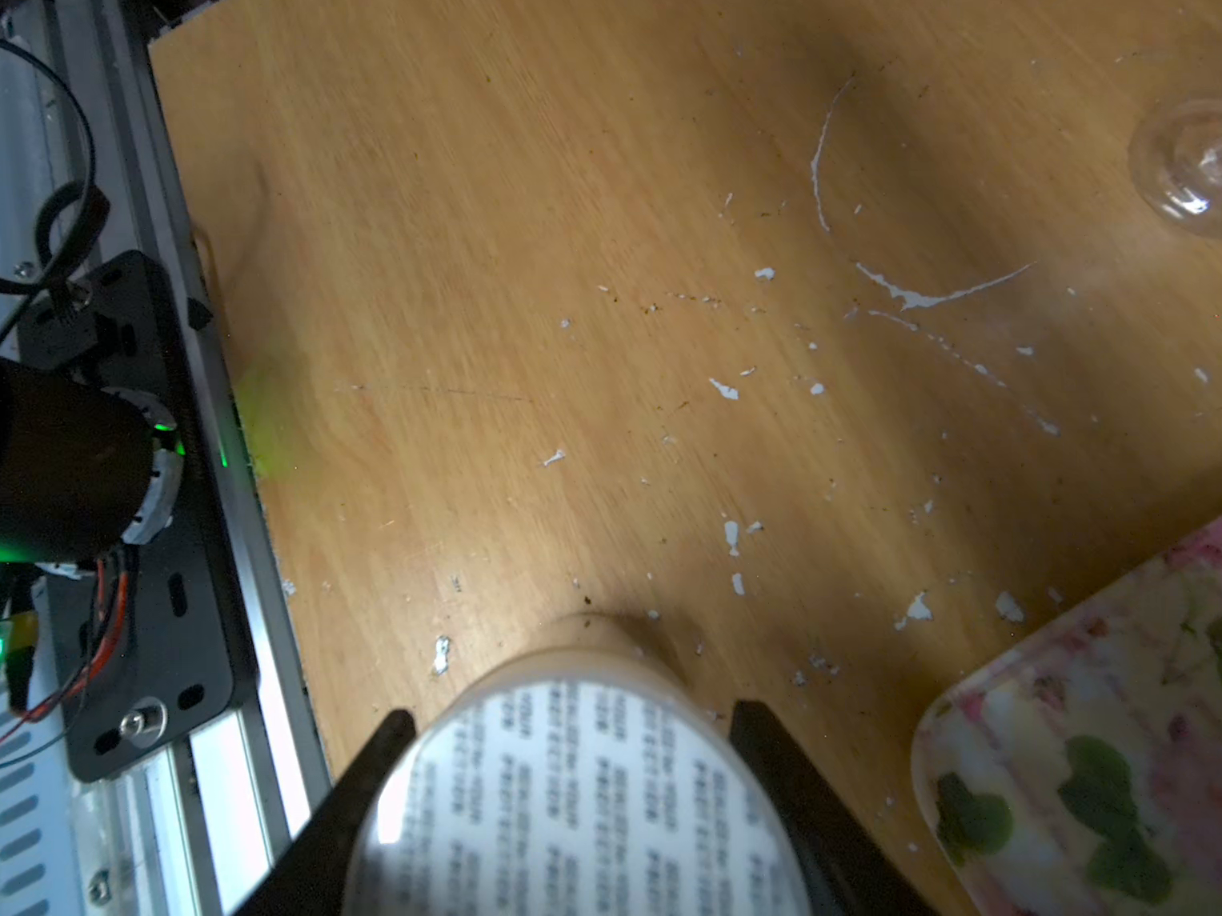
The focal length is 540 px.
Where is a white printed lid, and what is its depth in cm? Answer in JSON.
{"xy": [569, 798], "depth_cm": 6.3}
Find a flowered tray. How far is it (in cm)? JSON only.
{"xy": [1119, 758], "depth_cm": 14.6}
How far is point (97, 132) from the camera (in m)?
0.283
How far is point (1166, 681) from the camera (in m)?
0.148
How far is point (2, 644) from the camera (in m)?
0.194
